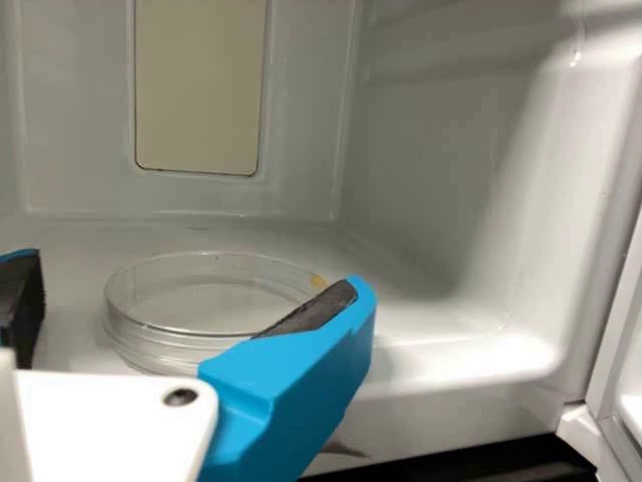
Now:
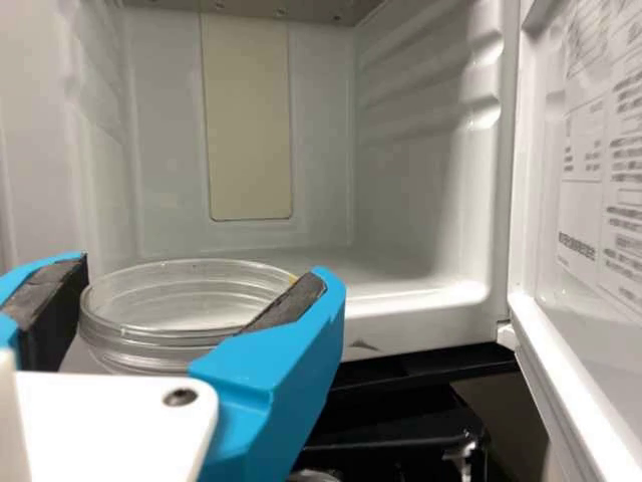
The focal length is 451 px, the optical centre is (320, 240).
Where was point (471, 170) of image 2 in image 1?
[563, 141]
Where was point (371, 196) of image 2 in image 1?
[369, 155]
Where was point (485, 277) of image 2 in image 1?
[559, 334]
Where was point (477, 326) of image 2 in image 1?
[531, 411]
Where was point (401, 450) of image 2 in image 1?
out of view
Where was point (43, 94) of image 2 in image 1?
out of view
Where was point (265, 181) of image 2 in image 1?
[222, 115]
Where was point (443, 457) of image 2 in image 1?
out of view
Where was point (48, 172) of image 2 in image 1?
out of view
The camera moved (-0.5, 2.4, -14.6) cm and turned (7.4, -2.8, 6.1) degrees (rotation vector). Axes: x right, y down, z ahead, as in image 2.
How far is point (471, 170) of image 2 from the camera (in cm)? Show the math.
Match in image 1: (563, 141)
Lens distortion: small
Corrected for the turn = (563, 141) rotated by (-7.4, 2.8, -6.1) degrees = (577, 172)
Disparity in x = 577 - 471 = 106 px
Pixels from centre = 577 - 320 = 257 px
Depth = (focal length * move right - pixels from centre * move ahead) / disparity = (451 * (-0.5) - 257 * (-14.6)) / 106 = (-225.5 - (-3752.2)) / 106 = 3526.7 / 106 = 33.3 cm
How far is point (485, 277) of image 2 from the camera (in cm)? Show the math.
Match in image 1: (559, 334)
Lens distortion: small
Corrected for the turn = (559, 334) rotated by (-7.4, 2.8, -6.1) degrees = (609, 371)
Disparity in x = 609 - 485 = 124 px
Pixels from centre = 609 - 320 = 289 px
Depth = (focal length * move right - pixels from centre * move ahead) / disparity = (451 * (-0.5) - 289 * (-14.6)) / 124 = (-225.5 - (-4219.4)) / 124 = 3993.9 / 124 = 32.2 cm
